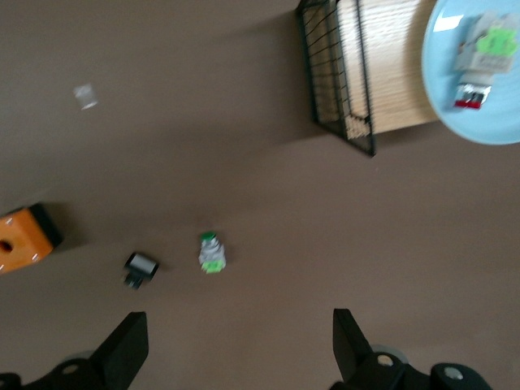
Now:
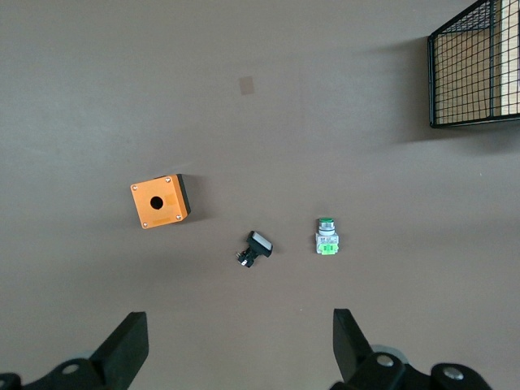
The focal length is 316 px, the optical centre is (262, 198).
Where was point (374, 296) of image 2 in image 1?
[274, 301]
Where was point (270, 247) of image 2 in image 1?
[151, 270]
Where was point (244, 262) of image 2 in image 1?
[131, 284]
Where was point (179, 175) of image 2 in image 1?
[35, 206]
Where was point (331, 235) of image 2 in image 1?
[214, 252]
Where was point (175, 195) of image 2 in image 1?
[25, 235]
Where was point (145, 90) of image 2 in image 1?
out of view
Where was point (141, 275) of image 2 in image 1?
[31, 304]
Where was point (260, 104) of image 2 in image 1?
[107, 117]
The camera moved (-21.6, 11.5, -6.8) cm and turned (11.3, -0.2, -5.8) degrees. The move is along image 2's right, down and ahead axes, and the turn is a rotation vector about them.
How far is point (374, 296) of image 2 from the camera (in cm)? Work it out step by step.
Match in image 1: (274, 301)
Lens distortion: small
Without the rotation = (274, 301) rotated by (-11.3, 0.2, 5.8) degrees = (261, 376)
Parallax in x = 261 − 374 = -113 px
Pixels from centre = 261 − 262 = -1 px
Depth = (focal length × move right − pixels from centre × move ahead) ÷ parallax = (316 × (-21.6) − (-1) × (-6.8)) ÷ (-113) = (-6825.6 − 6.8) ÷ (-113) = -6832.4 ÷ (-113) = 60.5 cm
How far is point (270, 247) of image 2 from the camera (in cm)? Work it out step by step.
Match in image 1: (151, 270)
Lens distortion: small
Without the rotation = (151, 270) rotated by (-11.3, 0.2, 5.8) degrees = (135, 327)
Parallax in x = 135 − 270 = -135 px
Pixels from centre = 135 − 262 = -127 px
Depth = (focal length × move right − pixels from centre × move ahead) ÷ parallax = (316 × (-21.6) − (-127) × (-6.8)) ÷ (-135) = (-6825.6 − 863.6) ÷ (-135) = -7689.2 ÷ (-135) = 57.0 cm
